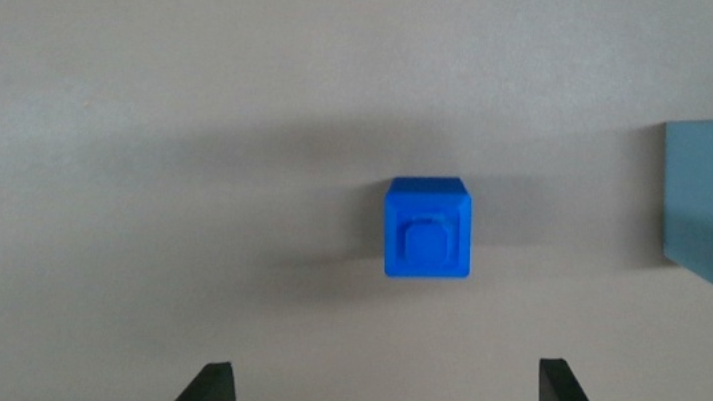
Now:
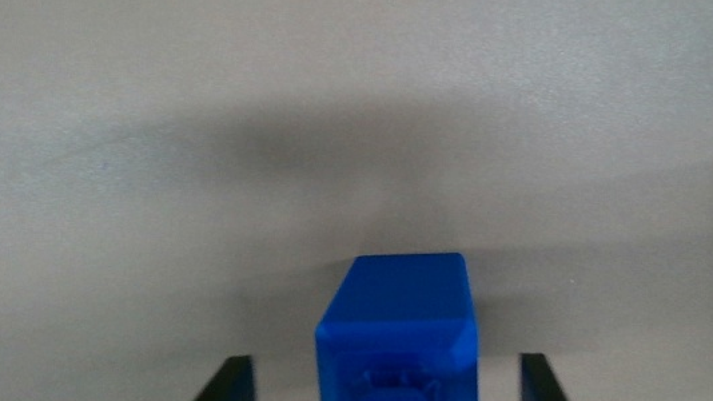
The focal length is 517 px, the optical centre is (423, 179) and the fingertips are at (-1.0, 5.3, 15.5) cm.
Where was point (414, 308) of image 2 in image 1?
[436, 190]
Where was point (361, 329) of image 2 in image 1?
[410, 196]
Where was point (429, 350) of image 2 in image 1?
[446, 206]
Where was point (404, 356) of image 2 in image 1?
[433, 209]
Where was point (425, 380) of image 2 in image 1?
[443, 221]
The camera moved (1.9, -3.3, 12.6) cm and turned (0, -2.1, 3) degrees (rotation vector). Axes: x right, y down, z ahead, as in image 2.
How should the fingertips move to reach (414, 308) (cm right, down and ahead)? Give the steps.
Same point in image 1: (436, 190)
Lens distortion: small
With the camera's turn undone = (436, 190) rotated by (0, 2.1, -3) degrees = (456, 189)
Disparity in y = 189 - 308 = -119 px
Pixels from centre = 189 - 179 = 10 px
Depth = (focal length × move down - pixels from centre × move ahead) / disparity = (517 × (-3.3) - 10 × 12.6) / (-119) = (-1706.1 - 126) / (-119) = -1832.1 / (-119) = 15.4 cm
Right of the camera = (x - centre x) × depth / focal length = (414 - 423) × 15.4 / 517 = -0.3 cm
Down from the camera = (y - centre y) × depth / focal length = (308 - 179) × 15.4 / 517 = 3.8 cm
From the fingertips = (right, down, depth) - fingertips = (-0.3, 3.8, 15.4) - (-1.0, 5.3, 15.5) = (0.7, -1.5, -0.1) cm
Between the fingers? maybe
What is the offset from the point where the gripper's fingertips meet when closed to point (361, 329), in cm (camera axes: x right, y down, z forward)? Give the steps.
Same point in image 1: (410, 196)
Lens distortion: small
With the camera's turn undone = (410, 196) rotated by (0, 2.1, -3) degrees = (430, 196)
Disparity in y = 196 - 329 = -133 px
Pixels from centre = 196 - 179 = 17 px
Depth = (focal length × move down - pixels from centre × move ahead) / disparity = (517 × (-3.3) - 17 × 12.6) / (-133) = (-1706.1 - 214.2) / (-133) = -1920.3 / (-133) = 14.4 cm
Right of the camera = (x - centre x) × depth / focal length = (361 - 423) × 14.4 / 517 = -1.7 cm
Down from the camera = (y - centre y) × depth / focal length = (329 - 179) × 14.4 / 517 = 4.2 cm
From the fingertips = (right, down, depth) - fingertips = (-1.7, 4.2, 14.4) - (-1.0, 5.3, 15.5) = (-0.7, -1.1, -1.1) cm
Between the fingers? maybe
